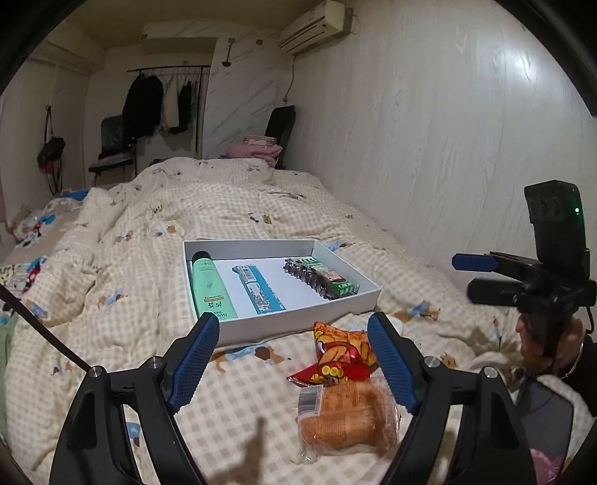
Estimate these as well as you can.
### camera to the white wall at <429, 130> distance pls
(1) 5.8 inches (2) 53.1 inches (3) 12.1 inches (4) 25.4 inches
(4)

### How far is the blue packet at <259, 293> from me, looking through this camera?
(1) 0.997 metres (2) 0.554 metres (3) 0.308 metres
(3)

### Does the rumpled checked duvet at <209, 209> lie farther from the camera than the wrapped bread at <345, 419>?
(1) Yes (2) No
(1)

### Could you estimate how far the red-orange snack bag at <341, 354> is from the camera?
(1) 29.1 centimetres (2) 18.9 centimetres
(2)

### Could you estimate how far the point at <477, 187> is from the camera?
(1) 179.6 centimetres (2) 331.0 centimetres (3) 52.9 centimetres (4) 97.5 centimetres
(3)

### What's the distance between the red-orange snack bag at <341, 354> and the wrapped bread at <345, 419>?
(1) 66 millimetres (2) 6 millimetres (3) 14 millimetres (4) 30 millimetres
(1)

